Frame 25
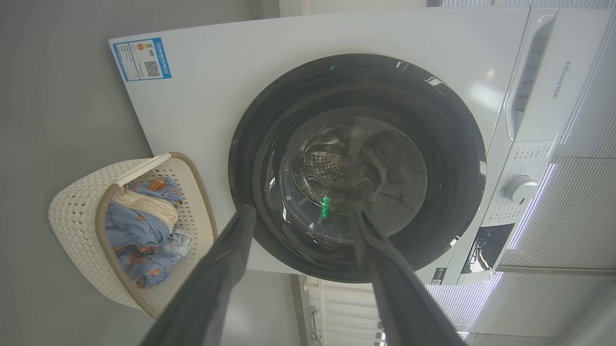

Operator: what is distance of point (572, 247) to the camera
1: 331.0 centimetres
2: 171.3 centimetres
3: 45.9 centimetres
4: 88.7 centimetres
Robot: 2
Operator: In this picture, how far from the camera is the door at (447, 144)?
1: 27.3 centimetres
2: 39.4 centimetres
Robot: 2
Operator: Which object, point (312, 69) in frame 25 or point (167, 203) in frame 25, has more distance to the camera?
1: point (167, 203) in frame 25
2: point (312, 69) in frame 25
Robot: 1
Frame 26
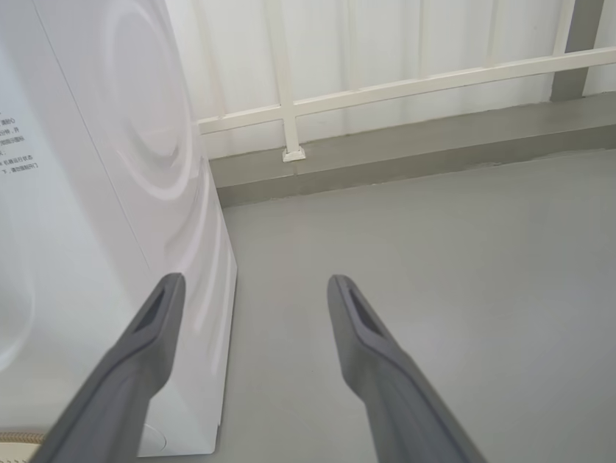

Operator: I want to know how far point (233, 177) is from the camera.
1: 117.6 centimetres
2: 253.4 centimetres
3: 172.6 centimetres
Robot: 1
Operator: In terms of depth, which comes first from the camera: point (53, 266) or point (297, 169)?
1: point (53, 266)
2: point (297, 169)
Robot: 1
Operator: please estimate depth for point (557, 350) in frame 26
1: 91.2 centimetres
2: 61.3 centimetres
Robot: 2
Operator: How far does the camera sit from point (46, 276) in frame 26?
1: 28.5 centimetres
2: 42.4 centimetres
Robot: 1
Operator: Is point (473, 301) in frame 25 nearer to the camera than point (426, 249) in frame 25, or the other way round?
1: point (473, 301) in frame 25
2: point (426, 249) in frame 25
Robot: 2
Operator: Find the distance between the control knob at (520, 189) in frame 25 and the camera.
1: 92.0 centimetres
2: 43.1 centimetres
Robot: 2
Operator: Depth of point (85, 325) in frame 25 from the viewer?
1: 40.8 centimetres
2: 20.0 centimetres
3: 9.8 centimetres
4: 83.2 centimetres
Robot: 1
